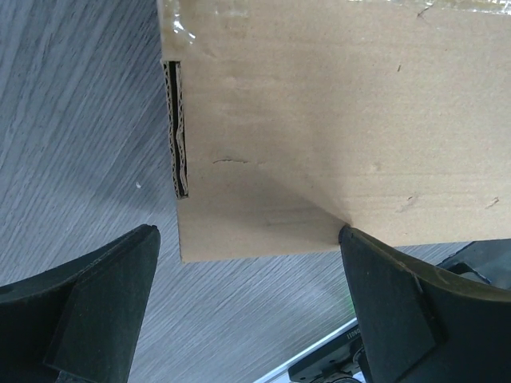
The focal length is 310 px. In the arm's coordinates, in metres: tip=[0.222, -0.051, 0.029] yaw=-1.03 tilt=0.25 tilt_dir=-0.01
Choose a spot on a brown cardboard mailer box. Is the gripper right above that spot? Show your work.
Brown cardboard mailer box: pixel (322, 116)
Where the gripper would land: (249, 231)
Offset right in the image: about 0.024 m
Offset up in the image: about 0.061 m
Image right, in the arm's axes = (cos(yaw), sin(yaw)) = (cos(-1.03), sin(-1.03)) = (0.515, -0.857)
Image up, in the arm's axes = (-sin(yaw), cos(yaw)) = (0.857, 0.515)
Move = offset right * image right + offset up * image up = 0.024 * (0.515, -0.857) + 0.061 * (0.857, 0.515) = (0.065, 0.011) m
Goal = tip + move = (0.222, -0.051) + (0.065, 0.011) = (0.287, -0.040) m
Distance to move = sqrt(0.065^2 + 0.011^2) = 0.066 m
Lined up (within 0.02 m)? 0.066 >= 0.02, so no
